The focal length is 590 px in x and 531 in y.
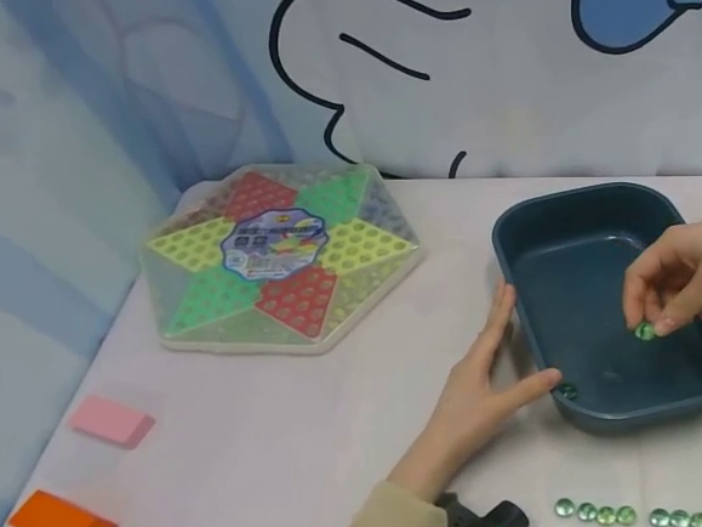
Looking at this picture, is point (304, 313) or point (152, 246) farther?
point (152, 246)

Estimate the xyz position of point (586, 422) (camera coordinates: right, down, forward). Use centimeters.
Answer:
(18.0, 13.6, 42.3)

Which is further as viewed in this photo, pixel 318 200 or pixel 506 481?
pixel 318 200

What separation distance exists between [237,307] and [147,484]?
0.594 ft

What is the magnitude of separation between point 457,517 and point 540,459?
86 millimetres

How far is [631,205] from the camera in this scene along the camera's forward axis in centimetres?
49.0

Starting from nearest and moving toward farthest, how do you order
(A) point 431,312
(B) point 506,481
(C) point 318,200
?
1. (B) point 506,481
2. (A) point 431,312
3. (C) point 318,200

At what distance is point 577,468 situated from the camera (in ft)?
1.326

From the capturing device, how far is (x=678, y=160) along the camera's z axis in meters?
0.567

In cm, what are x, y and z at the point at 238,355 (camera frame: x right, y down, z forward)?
(-9.7, 9.1, 55.6)

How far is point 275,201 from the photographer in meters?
0.675

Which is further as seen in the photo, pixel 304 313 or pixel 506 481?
pixel 304 313

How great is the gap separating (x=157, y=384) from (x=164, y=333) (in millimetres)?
55

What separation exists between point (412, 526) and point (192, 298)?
0.339 m

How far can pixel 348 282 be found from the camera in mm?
575

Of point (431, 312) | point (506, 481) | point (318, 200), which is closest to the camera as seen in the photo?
point (506, 481)

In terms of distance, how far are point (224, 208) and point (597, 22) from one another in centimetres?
41.8

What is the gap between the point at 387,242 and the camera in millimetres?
598

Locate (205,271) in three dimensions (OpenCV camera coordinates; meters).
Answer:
(-0.136, 0.010, 0.627)

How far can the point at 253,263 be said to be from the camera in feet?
2.016

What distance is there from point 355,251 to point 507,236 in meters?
0.159

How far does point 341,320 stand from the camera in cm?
55.0

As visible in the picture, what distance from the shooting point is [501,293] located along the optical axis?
1.502 feet
